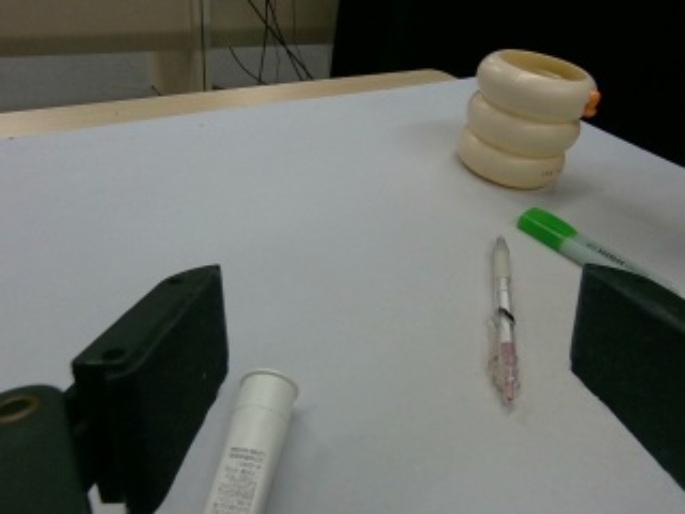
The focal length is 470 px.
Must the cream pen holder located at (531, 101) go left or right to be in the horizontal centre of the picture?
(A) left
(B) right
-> (A)
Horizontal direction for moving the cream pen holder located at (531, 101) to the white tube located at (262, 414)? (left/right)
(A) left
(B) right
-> (A)
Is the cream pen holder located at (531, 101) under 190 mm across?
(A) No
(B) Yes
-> (B)
